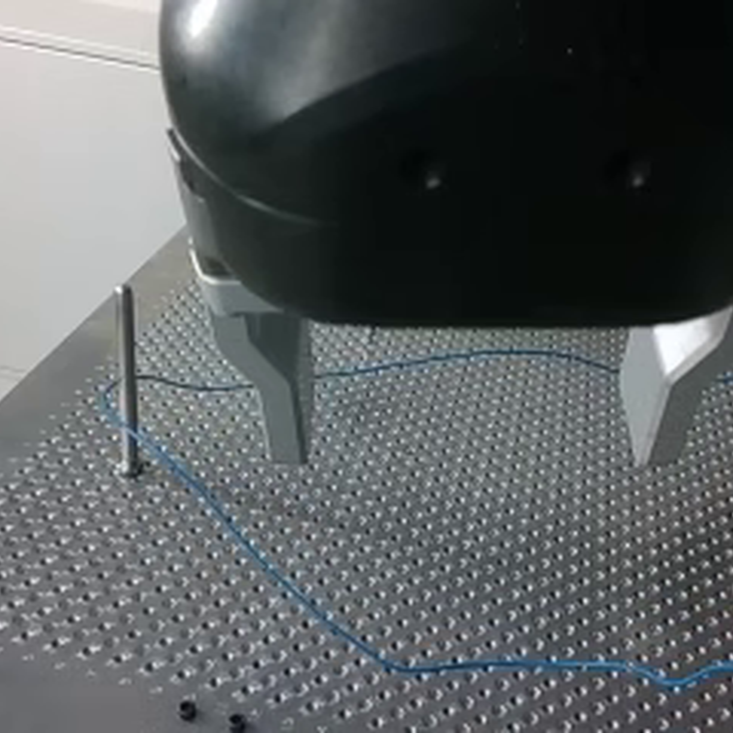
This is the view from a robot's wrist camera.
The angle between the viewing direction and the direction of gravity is 58 deg.
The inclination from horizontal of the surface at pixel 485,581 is 0 deg.
